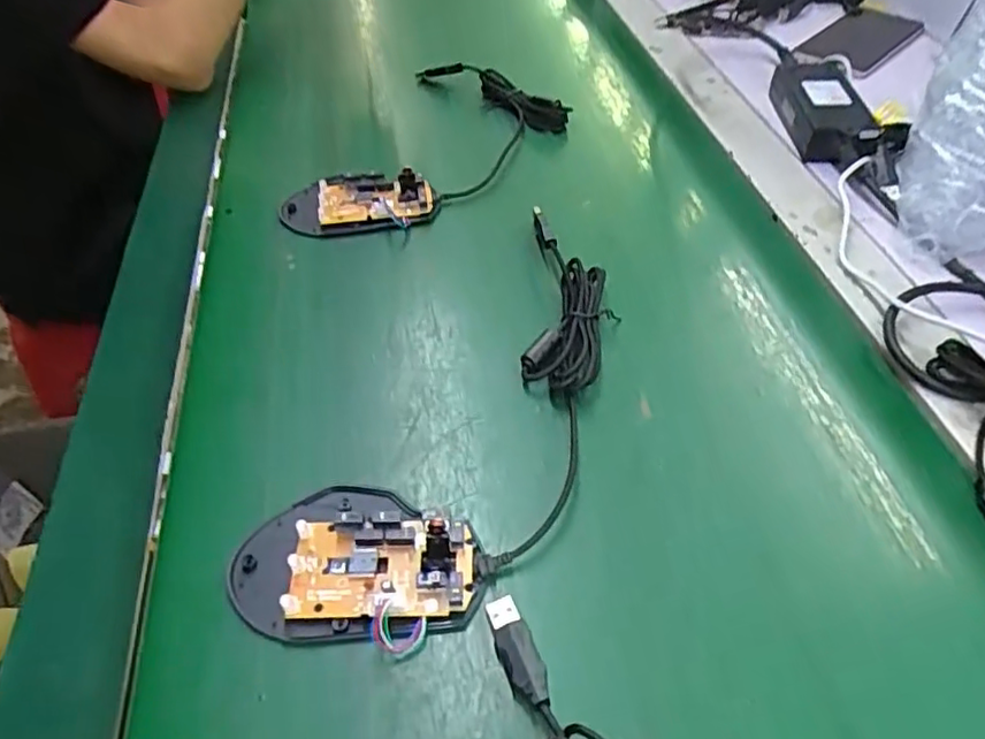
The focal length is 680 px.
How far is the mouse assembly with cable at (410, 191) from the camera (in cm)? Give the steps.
Opposite edges: (293, 233), (511, 82)
Real span: about 21.6 cm
Apparent span = sqrt((511 - 293)^2 + (233 - 82)^2) = 265 px
Depth = focal length * real span / apparent span = 680 * 21.6 / 265 = 55.4 cm
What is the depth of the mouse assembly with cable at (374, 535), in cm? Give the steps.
Opposite edges: (602, 268), (276, 642)
Real span: about 26.1 cm
Apparent span = sqrt((602 - 276)^2 + (642 - 268)^2) = 496 px
Depth = focal length * real span / apparent span = 680 * 26.1 / 496 = 35.8 cm
